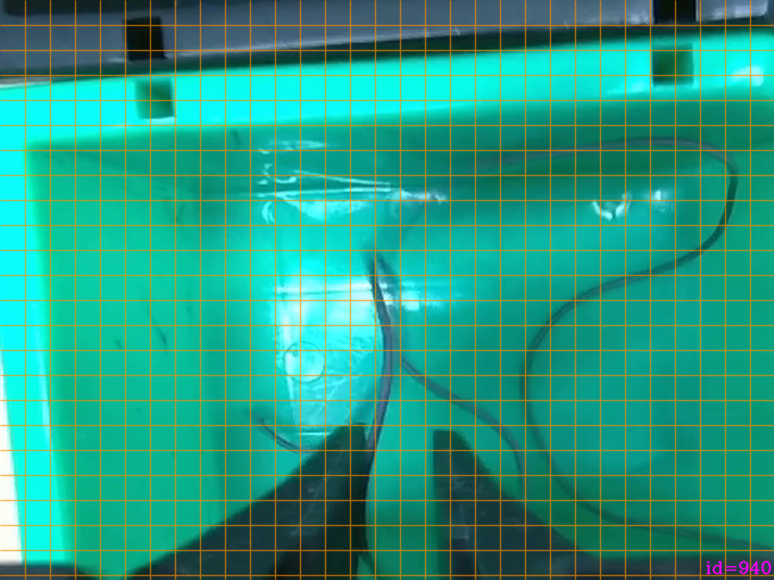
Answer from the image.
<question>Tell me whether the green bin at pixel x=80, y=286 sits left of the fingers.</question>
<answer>yes</answer>
